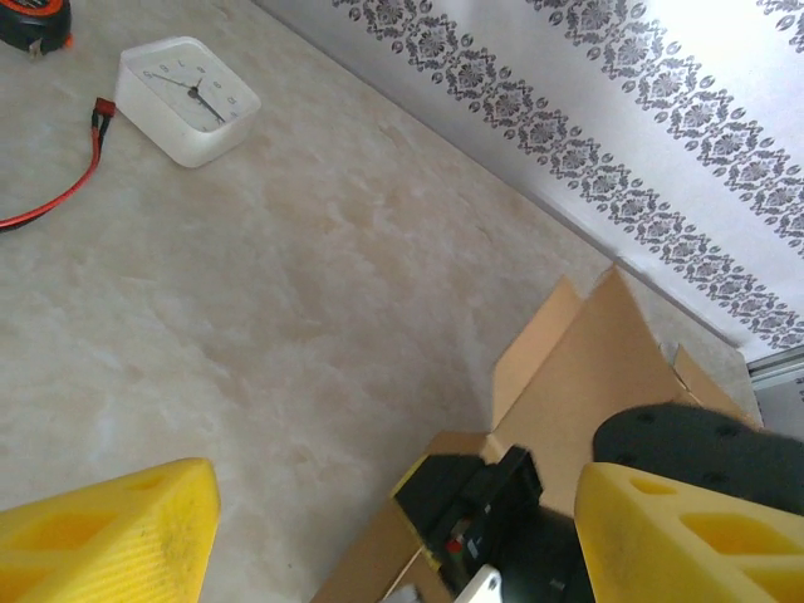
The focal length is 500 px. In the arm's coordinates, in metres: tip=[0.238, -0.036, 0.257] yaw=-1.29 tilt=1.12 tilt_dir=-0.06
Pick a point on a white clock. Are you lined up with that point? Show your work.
White clock: at (180, 94)
Going straight down, the gripper lands at: (142, 564)
Offset right in the image ≈ -0.062 m, after correcting for the viewing angle (in raw pixels, the point is right of the landing spot)
Offset up in the image ≈ 0.322 m
Image right, in the arm's axes = (cos(yaw), sin(yaw)) = (cos(-1.29), sin(-1.29)) = (0.277, -0.961)
Image up, in the arm's axes = (-sin(yaw), cos(yaw)) = (0.961, 0.277)
Move = offset right · image right + offset up · image up = -0.062 · (0.277, -0.961) + 0.322 · (0.961, 0.277) = (0.292, 0.149) m
New position = tip + move = (0.238, -0.036) + (0.292, 0.149) = (0.530, 0.113) m
Distance to move = √(0.292² + 0.149²) = 0.328 m
Lined up (within 0.02 m)? 0.328 ≥ 0.02, so no
